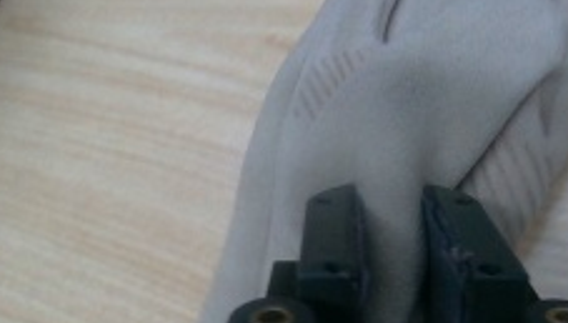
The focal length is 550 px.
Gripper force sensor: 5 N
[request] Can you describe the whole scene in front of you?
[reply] My two black gripper fingers are at the bottom of the view, on either side of a fold in a piece of soft grey fabric. The fabric has some patches of faint pinkish stripes and lies on a surface with a light wood grain.
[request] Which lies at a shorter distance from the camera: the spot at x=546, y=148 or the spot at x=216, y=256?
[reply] the spot at x=546, y=148
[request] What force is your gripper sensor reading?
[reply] My gripper force sensor reads 5 N.
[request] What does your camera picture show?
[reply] It shows my black gripper fingers around a fold of grey fabric with faint striped patches, over a light wood-grain surface.
